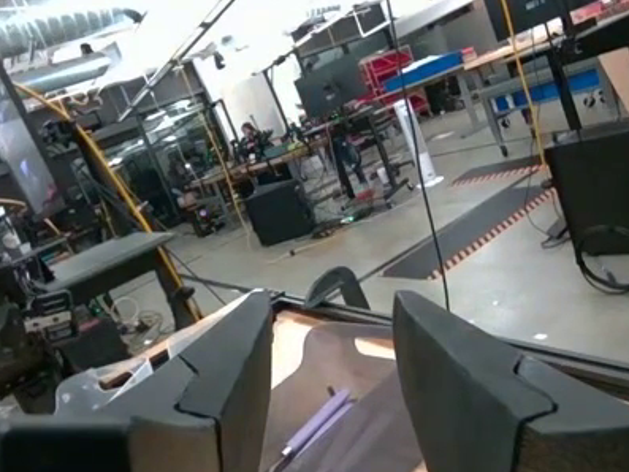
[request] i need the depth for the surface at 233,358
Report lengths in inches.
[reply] ~3 in
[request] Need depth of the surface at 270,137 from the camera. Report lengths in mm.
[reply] ~5177 mm
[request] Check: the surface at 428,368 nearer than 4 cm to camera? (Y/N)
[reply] N
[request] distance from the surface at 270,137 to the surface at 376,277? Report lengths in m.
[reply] ~2.55 m
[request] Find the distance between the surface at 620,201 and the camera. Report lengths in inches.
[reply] ~86 in
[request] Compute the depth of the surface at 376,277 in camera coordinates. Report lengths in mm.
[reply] ~3123 mm
